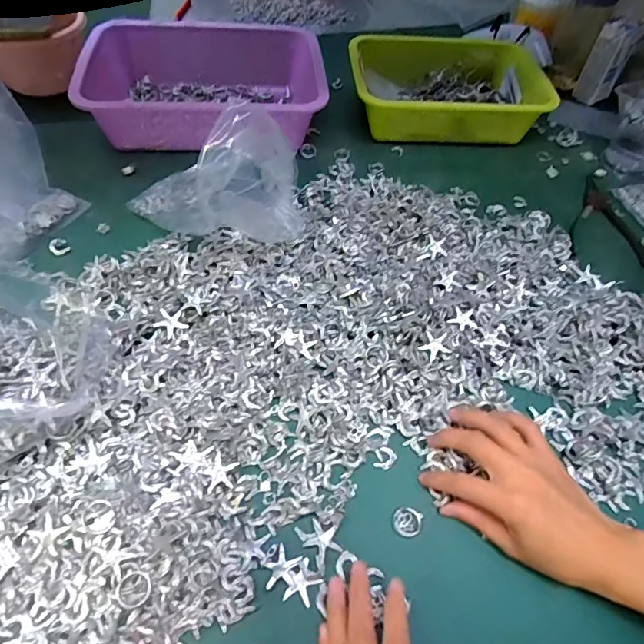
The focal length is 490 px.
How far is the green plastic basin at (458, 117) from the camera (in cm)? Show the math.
Opposite edges: (356, 90), (558, 94)
Physical size ≈ 29.2 cm
Size in the image = √((558 − 356)² + (94 − 90)²) = 202 px
Distance = focal length × physical size / size in the image = 490 × 29.2 / 202 = 70.8 cm
